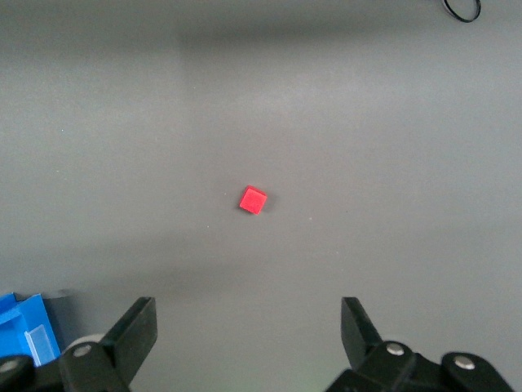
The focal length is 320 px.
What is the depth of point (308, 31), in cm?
53.1
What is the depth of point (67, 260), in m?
0.56
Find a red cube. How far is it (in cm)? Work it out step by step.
Pixel: (254, 198)
Edges: (248, 210), (258, 189)
Size in pixels = √((258 − 248)² + (210 − 189)²) = 23 px
Physical size ≈ 4.0 cm
Depth = focal length × physical size / size in pixels = 320 × 4.0 / 23 = 55.7 cm
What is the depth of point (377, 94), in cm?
56.1
